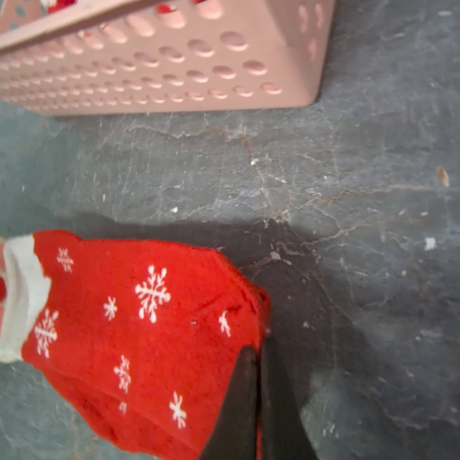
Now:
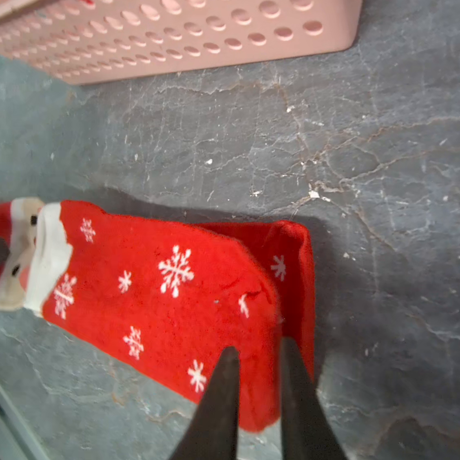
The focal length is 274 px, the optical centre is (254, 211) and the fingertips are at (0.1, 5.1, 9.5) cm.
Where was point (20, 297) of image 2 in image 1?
out of view
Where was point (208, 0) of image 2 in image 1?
[165, 61]
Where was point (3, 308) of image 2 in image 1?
out of view
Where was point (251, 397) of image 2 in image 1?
out of view
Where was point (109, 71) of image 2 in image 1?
[78, 107]
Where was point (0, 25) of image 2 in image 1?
out of view
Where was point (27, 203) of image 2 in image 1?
out of view
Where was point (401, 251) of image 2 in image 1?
[360, 326]
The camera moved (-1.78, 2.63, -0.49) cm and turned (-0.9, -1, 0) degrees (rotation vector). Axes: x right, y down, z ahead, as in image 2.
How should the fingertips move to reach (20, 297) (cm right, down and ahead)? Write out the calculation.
Same point in image 1: out of view, so can't triangulate
Depth by eye ≈ 20.3 cm
Right of the camera ≈ -17.4 cm
Down from the camera ≈ 6.0 cm
Offset = (right, down, depth) - fingertips = (-17.4, 6.0, 20.3) - (0.1, 5.1, 9.5) = (-17.5, 0.9, 10.8) cm
Between the fingers? no
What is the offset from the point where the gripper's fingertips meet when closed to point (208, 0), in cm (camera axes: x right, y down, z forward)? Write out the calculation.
Same point in image 1: (165, 61)
Lens distortion: small
With the camera's turn undone = (165, 61) rotated by (0.9, 1, 0) degrees = (170, 56)
Parallax in y = 56 - 0 = 56 px
Pixels from centre = 56 - 211 = -155 px
Depth = (focal length * move down - pixels from centre * move ahead) / parallax = (274 * 2.63 - (-155) * (-0.49)) / 56 = (720.62 - 75.95) / 56 = 644.67 / 56 = 11.5 cm
Right of the camera ≈ -1.9 cm
Down from the camera ≈ -8.3 cm
Offset = (right, down, depth) - fingertips = (-1.9, -8.3, 11.5) - (0.1, 5.1, 9.5) = (-2.0, -13.4, 2.0) cm
Between the fingers? no
